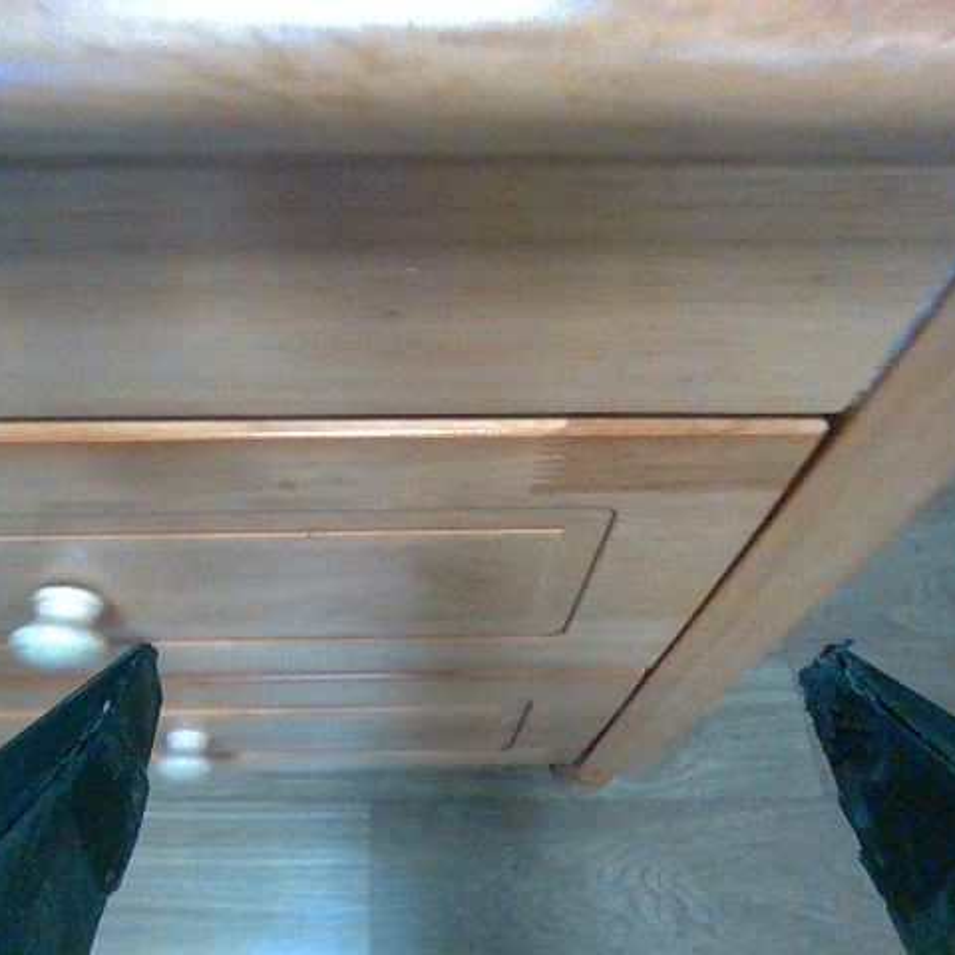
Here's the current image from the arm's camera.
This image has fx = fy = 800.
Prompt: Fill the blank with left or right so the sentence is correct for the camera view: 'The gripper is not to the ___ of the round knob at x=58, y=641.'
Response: left

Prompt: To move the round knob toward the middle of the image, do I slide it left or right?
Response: right

